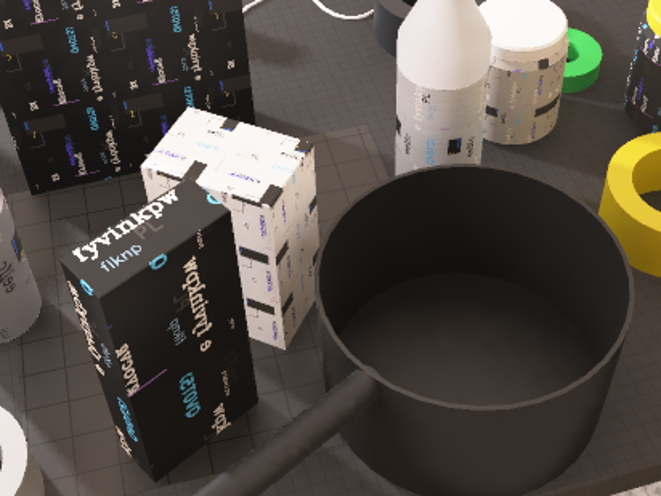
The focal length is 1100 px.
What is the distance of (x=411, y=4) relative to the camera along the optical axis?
1.06 metres

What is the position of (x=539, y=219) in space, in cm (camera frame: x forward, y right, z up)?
(76.8, 14.6, 2.0)

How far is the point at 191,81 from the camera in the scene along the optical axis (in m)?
0.87

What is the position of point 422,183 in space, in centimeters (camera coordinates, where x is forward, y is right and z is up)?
(76.3, 6.4, 4.5)

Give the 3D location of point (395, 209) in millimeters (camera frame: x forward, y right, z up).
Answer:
(772, 46, 27)

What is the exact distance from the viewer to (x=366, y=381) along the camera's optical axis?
0.64 meters

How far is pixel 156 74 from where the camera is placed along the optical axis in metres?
0.85

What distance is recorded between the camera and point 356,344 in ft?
2.61

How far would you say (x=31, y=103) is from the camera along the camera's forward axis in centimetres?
84.2

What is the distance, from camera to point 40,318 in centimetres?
82.7

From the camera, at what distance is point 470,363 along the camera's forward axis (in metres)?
0.78

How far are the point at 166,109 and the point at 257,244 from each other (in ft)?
0.71

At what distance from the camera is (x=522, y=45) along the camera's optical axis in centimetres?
85.5
